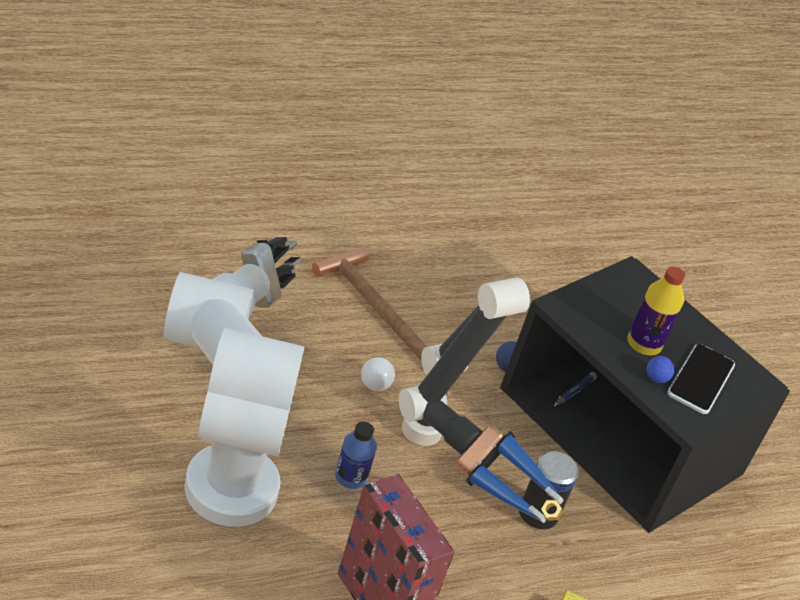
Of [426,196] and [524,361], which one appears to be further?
[426,196]

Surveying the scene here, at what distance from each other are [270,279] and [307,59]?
90.1 centimetres

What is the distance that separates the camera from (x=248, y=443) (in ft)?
6.774

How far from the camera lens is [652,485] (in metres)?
2.393

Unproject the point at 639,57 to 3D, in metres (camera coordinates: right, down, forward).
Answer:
(0.573, -0.581, 3.446)

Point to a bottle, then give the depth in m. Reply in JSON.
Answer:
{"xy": [657, 313], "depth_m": 2.274}

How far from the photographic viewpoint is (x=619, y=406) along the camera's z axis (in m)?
2.517

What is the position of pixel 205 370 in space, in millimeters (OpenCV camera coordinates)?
(-324, 117, 2394)

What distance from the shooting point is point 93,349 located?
7.795 feet

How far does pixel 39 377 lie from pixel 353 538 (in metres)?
0.603

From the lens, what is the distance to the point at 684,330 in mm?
2398

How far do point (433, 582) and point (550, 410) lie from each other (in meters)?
0.568

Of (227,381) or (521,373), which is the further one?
(521,373)

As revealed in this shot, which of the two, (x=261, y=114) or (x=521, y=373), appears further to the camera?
(x=261, y=114)

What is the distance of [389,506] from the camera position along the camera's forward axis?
1990 millimetres

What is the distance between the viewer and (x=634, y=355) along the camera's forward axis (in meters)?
2.325

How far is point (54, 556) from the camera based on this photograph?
2.064 metres

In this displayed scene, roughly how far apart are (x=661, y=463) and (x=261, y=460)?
715 millimetres
